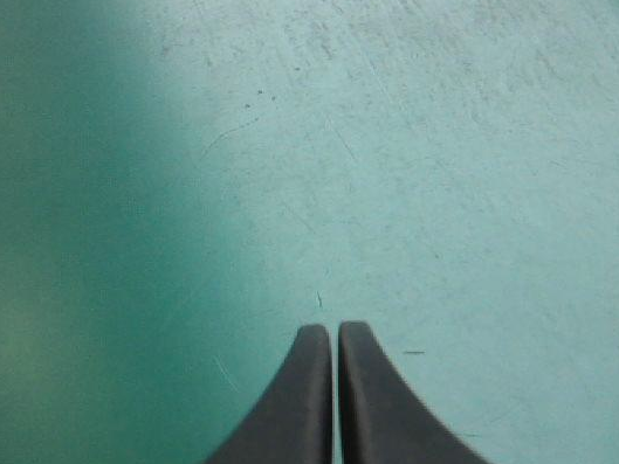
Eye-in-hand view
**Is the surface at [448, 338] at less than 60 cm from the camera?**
yes

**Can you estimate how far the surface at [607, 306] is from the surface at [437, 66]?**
My estimate is 17.9 cm.

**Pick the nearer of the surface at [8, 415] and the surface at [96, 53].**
The surface at [8, 415] is nearer the lens.

